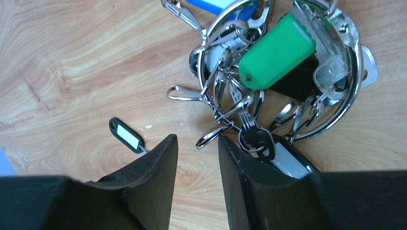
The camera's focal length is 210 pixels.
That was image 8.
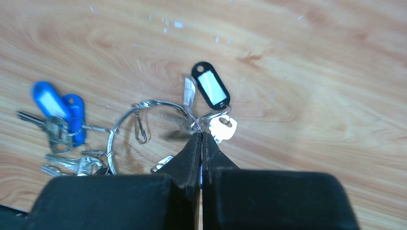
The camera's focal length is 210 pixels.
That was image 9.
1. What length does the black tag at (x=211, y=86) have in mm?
49mm.
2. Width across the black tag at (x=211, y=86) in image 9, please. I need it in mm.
22mm.
